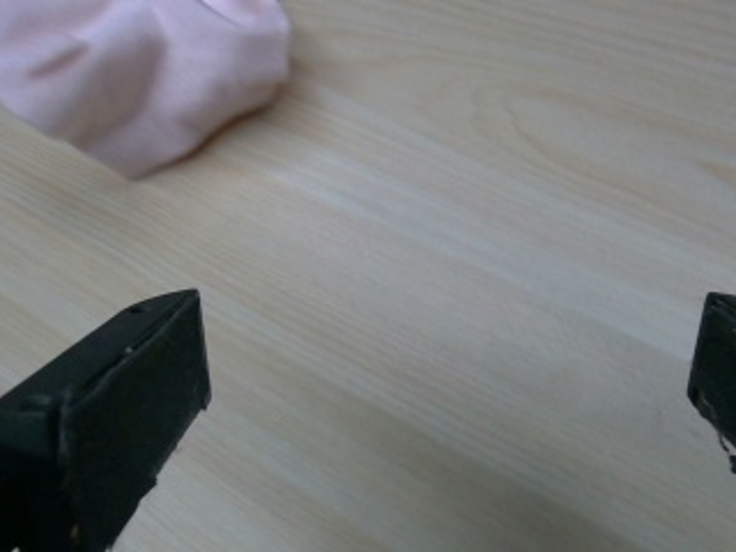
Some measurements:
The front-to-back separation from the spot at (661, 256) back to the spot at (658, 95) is three centimetres.
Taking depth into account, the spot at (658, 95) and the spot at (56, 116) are twenty-two centimetres apart.
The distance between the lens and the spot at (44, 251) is nineteen centimetres.
